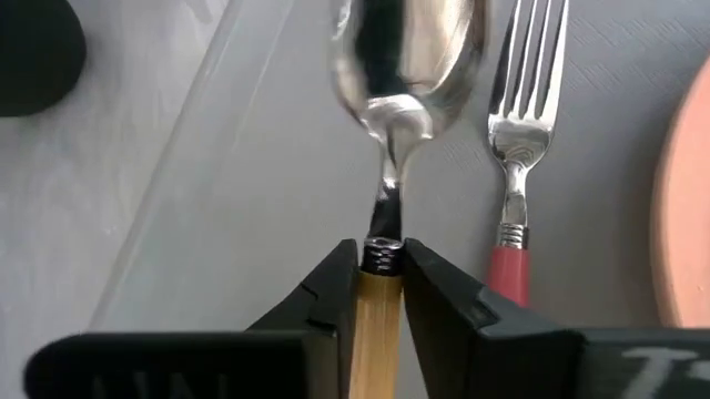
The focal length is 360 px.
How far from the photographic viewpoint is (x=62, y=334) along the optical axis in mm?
179

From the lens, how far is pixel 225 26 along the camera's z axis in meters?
0.205

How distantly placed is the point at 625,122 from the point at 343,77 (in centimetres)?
11.4

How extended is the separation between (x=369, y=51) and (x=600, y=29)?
0.116 m

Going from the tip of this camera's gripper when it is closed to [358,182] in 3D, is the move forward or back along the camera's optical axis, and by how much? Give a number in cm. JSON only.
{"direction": "forward", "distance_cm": 5.1}

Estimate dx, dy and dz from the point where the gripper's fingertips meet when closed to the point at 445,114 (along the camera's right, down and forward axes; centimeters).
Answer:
(1.7, -4.4, 0.1)

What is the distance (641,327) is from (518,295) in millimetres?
40

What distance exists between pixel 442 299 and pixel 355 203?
90mm

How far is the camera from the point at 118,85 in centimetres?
21.6

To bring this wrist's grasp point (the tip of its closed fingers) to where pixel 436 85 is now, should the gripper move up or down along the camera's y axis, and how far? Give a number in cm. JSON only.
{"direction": "up", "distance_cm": 5.2}

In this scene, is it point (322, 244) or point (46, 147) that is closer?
point (322, 244)

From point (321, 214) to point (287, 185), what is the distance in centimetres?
2.2

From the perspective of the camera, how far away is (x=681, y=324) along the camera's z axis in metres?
0.095

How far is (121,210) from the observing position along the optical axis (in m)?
0.191

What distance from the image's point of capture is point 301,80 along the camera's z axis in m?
0.182

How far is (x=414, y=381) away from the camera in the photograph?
134mm

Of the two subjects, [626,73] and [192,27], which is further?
[192,27]

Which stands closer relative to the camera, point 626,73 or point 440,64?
point 440,64

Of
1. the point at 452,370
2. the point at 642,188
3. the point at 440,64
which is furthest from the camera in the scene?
the point at 642,188

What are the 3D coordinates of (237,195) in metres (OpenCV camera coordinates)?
(-0.055, -0.002, 0.173)

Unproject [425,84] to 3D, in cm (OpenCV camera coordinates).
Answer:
(2.1, -3.3, 10.5)

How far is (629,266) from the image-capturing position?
0.127 meters

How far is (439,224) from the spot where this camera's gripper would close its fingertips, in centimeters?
4.6

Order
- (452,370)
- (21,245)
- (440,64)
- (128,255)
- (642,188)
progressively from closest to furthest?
1. (452,370)
2. (440,64)
3. (642,188)
4. (128,255)
5. (21,245)

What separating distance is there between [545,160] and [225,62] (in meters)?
0.166

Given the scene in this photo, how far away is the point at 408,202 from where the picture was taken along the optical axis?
0.153 metres

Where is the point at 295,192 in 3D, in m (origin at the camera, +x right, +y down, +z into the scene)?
(-0.027, -0.003, 0.166)
